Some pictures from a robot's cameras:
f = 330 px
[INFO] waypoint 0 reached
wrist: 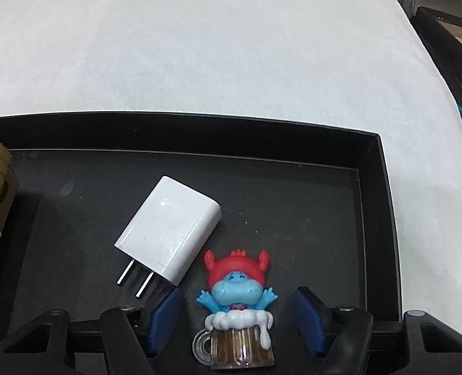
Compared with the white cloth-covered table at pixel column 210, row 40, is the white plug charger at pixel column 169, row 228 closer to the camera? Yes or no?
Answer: yes
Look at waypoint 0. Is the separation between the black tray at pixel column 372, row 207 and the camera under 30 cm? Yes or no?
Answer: yes
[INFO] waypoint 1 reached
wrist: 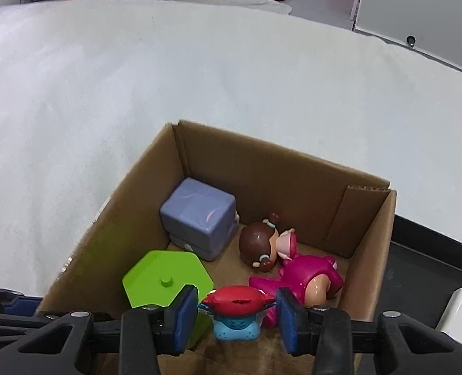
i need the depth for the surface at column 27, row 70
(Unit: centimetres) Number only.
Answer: 46.9
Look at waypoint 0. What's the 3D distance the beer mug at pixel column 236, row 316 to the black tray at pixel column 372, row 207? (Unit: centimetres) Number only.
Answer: 9.3
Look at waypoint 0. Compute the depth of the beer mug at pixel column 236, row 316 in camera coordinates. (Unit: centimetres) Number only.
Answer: 12.9
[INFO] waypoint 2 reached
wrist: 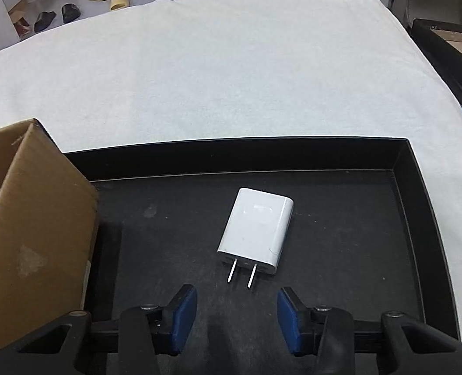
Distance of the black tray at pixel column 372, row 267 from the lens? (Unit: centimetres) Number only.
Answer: 18.9
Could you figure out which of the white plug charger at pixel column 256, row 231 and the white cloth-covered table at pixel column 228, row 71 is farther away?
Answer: white cloth-covered table
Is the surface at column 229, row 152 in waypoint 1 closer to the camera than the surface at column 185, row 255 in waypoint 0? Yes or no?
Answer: no
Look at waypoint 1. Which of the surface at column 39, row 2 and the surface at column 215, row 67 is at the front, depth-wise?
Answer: surface at column 215, row 67
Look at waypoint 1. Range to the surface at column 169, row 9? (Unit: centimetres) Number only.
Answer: 55.7
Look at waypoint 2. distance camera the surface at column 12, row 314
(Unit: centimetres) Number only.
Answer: 11.5
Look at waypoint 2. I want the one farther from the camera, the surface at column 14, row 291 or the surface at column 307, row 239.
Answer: surface at column 307, row 239
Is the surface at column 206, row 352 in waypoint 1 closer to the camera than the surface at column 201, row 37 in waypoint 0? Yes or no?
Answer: yes
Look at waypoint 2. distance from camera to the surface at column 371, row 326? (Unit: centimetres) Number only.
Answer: 8.4
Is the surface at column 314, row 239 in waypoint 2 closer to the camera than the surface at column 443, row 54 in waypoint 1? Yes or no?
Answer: yes
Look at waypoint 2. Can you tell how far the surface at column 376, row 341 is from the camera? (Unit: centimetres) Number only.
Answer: 8.1
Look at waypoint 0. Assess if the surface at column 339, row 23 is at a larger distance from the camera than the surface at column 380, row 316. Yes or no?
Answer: yes
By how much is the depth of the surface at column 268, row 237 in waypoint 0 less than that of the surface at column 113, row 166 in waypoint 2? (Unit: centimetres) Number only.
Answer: 6.9
